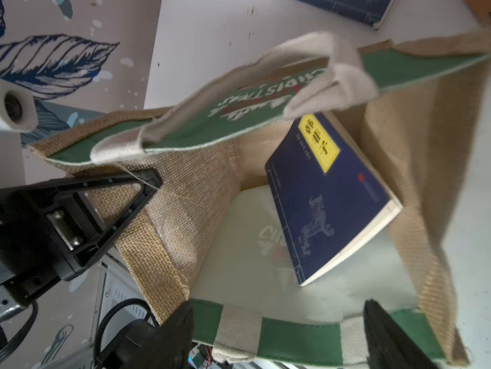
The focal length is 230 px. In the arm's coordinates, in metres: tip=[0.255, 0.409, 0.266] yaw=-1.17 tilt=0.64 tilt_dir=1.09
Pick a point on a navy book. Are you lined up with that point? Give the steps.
Navy book: pixel (337, 204)
Going straight down, the gripper lands at: (340, 243)
Offset right in the image ≈ -0.005 m
Offset up in the image ≈ 0.032 m
Image right, in the arm's axes = (cos(yaw), sin(yaw)) = (cos(-1.17), sin(-1.17)) = (0.390, -0.921)
Image up, in the arm's axes = (-sin(yaw), cos(yaw)) = (0.921, 0.390)
Move = offset right × image right + offset up × image up = -0.005 × (0.390, -0.921) + 0.032 × (0.921, 0.390) = (0.028, 0.017) m
Goal = tip + move = (0.255, 0.409) + (0.028, 0.017) = (0.283, 0.426) m
Length of the move = √(0.028² + 0.017²) = 0.033 m
Lined up (within 0.02 m)? 0.033 ≥ 0.02, so no
